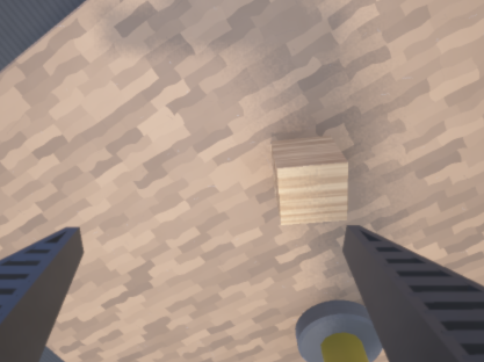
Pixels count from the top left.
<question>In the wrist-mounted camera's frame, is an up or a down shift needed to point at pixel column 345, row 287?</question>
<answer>The gripper should go down.</answer>
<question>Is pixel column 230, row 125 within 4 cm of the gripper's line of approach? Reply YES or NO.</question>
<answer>YES</answer>
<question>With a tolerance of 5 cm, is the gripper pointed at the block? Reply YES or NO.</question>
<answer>NO</answer>
